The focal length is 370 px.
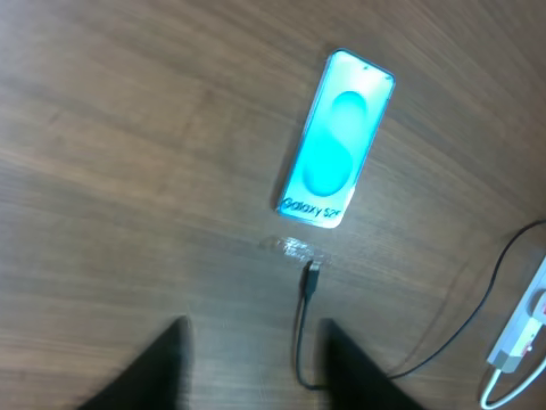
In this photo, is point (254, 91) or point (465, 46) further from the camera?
point (465, 46)

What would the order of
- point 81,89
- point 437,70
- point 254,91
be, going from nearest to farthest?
point 81,89, point 254,91, point 437,70

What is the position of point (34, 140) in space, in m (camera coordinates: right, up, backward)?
(-0.153, 0.041, -0.230)

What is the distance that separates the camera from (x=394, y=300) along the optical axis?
44.3cm

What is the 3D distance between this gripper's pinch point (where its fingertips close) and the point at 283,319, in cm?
29.2

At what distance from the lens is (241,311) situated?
13.70 inches

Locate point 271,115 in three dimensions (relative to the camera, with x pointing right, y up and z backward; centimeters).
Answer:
(-0.2, 7.2, -29.8)

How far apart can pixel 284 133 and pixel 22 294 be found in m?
0.232

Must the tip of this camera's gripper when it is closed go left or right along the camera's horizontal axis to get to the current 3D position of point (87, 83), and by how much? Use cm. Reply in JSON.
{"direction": "left", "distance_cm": 11.6}

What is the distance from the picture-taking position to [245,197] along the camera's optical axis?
0.311 m

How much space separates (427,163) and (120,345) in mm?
345

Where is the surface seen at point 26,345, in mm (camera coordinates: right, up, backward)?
(-186, -106, -268)

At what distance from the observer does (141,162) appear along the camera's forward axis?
0.265 m

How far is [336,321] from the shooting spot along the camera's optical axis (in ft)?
1.345

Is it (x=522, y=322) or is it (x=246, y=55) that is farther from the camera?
(x=522, y=322)

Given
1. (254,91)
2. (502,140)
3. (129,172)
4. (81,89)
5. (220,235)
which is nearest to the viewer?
(81,89)

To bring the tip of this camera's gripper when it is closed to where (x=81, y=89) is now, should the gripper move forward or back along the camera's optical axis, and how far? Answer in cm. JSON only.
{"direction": "forward", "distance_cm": 13.8}

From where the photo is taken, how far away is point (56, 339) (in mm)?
277

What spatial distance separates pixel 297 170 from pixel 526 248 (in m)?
0.421

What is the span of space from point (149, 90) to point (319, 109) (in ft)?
0.443

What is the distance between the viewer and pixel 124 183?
26.3 cm

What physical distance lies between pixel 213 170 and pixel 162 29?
105 mm

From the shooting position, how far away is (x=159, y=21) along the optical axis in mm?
241

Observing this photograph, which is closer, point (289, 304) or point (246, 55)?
point (246, 55)

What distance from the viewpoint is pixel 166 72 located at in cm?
25.3

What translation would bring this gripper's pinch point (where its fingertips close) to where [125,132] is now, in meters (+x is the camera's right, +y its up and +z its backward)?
(-0.098, 0.084, -0.158)

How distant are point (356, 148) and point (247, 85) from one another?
0.116 meters
